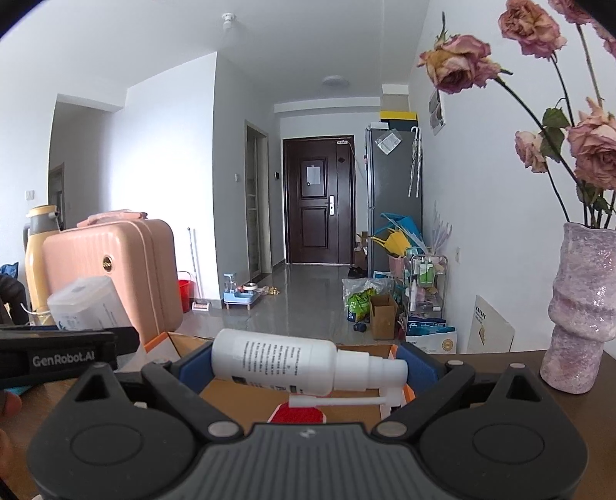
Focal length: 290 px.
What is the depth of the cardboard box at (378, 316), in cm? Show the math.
Physical span ≈ 19.0 cm
Opposite edges: (370, 316), (395, 316)
Span in pixels = 395 - 370 = 25 px
Distance = focal length · physical span / span in pixels = 290 · 19.0 / 25 = 220.4 cm
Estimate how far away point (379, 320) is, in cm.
209.8
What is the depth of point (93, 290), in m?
0.15
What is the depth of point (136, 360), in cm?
15.6
